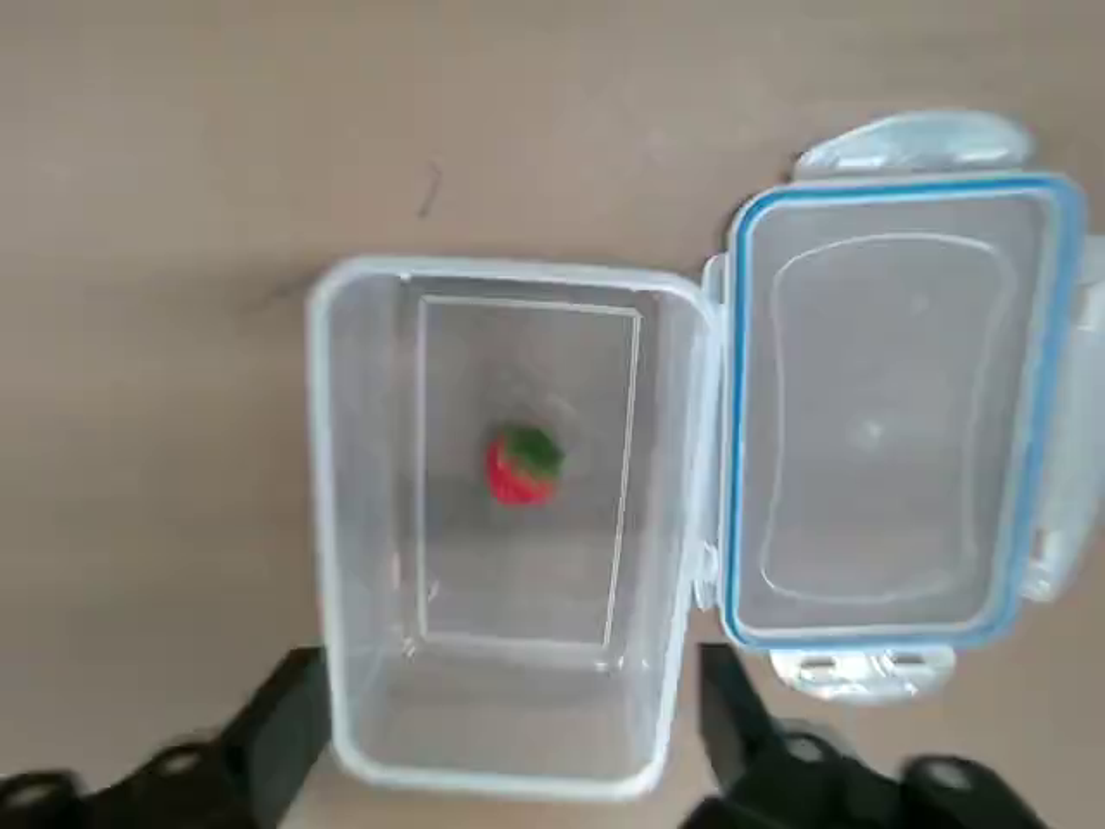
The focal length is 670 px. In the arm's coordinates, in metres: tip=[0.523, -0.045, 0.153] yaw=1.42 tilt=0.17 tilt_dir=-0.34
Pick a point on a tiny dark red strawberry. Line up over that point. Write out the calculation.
Tiny dark red strawberry: at (520, 463)
Going straight down, the gripper lands at: (544, 462)
Error right in the image ≈ -0.010 m
Error up in the image ≈ -0.001 m
Image right, in the arm's axes = (cos(yaw), sin(yaw)) = (cos(1.42), sin(1.42)) = (0.150, 0.989)
Image up, in the arm's axes = (-sin(yaw), cos(yaw)) = (-0.989, 0.150)
Move = error right × image right + error up × image up = -0.010 × (0.150, 0.989) + (-0.001) × (-0.989, 0.150) = (-0.001, -0.010) m
Target = tip + move = (0.523, -0.045) + (-0.001, -0.010) = (0.522, -0.055) m
Distance to move = √((-0.001)² + (-0.010)²) = 0.010 m
Lined up to begin with (within 0.02 m)? 0.010 < 0.02, so yes
